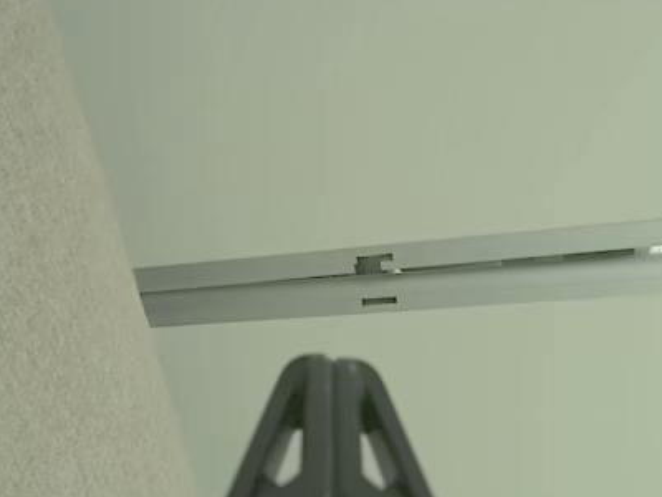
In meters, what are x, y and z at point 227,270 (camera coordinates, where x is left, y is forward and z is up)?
(0.101, 0.775, -0.022)

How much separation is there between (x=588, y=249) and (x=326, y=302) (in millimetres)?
248

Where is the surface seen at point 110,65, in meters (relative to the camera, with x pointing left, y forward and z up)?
(0.183, 0.678, 0.149)

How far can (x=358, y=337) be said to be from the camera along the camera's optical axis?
0.807 metres

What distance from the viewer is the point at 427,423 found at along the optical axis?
85.1cm

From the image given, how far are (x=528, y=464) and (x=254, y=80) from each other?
1.651 ft

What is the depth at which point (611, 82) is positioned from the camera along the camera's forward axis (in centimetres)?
67.8

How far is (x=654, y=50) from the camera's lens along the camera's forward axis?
2.182 ft

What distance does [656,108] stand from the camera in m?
0.689

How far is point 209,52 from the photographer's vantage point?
0.673m

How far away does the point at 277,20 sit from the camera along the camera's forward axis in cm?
65.9

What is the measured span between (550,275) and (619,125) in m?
0.151

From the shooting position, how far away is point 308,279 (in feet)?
2.576

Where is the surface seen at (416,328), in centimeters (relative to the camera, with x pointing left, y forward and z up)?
(-8.2, 79.8, -8.0)

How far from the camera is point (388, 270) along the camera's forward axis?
0.773 metres
